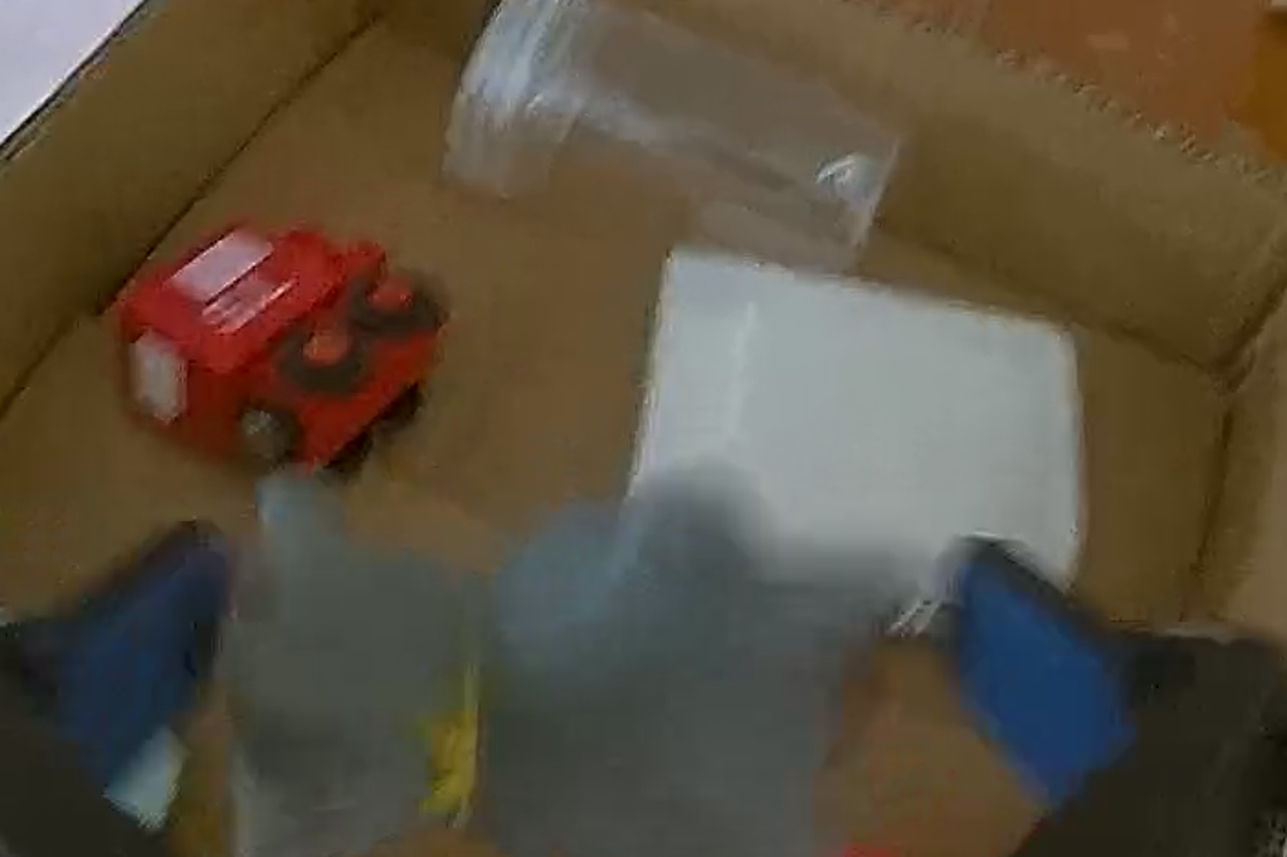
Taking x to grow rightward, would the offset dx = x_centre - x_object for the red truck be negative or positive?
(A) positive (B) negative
A
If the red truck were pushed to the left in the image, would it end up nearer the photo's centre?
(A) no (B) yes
A
